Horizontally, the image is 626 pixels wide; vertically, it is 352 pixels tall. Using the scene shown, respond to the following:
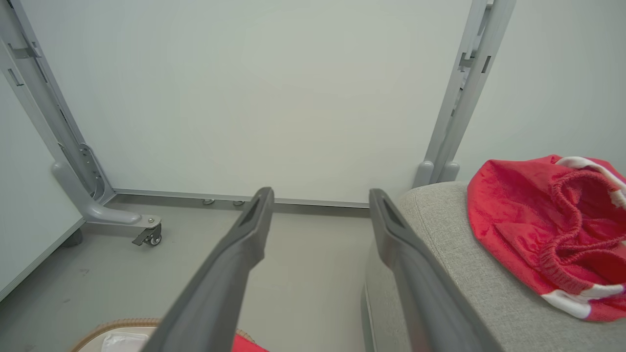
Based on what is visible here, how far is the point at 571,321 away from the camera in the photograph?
7.27 inches

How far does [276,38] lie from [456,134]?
485 mm

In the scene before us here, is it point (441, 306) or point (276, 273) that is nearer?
point (441, 306)

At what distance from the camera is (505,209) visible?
279 mm

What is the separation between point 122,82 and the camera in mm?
565

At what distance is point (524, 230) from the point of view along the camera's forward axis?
0.757ft

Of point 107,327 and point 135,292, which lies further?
point 135,292

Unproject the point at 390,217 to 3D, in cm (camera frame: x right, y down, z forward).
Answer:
(2.9, 1.6, 9.0)

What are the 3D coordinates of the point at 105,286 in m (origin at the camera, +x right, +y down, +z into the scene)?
(-0.510, 0.275, 0.567)

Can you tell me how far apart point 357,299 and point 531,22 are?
2.292ft

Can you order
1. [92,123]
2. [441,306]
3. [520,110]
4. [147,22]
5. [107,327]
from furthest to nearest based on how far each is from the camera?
[92,123]
[520,110]
[147,22]
[107,327]
[441,306]

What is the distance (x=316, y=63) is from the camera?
527 millimetres

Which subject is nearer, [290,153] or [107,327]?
[107,327]

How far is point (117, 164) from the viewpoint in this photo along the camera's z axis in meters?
0.702

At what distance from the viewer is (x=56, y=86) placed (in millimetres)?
570

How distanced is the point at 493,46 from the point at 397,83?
0.206m

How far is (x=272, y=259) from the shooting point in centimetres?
64.9

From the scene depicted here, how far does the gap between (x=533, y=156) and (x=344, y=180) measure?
0.502 m

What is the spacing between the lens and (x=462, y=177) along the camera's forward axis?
0.662 meters

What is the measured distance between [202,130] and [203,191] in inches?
8.24

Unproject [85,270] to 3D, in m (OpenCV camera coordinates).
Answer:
(-0.598, 0.250, 0.601)

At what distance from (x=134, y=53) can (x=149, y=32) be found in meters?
0.066

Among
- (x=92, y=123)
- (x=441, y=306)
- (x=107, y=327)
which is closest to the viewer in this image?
(x=441, y=306)
